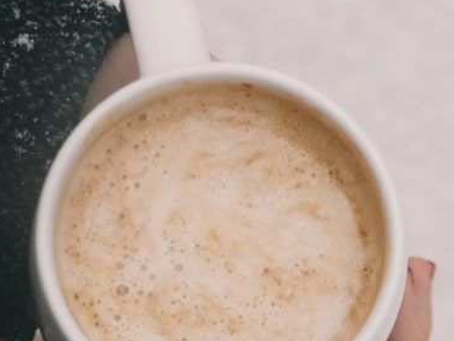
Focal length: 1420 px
Q: Guess how far the point at (206,319) is from the lens.
A: About 35.8 cm from the camera.
Q: Guess how far the frothy drink is from the lens.
A: About 36.2 cm from the camera.
Q: Guess how far the point at (230,269) is from the lens.
A: About 36.0 cm from the camera.
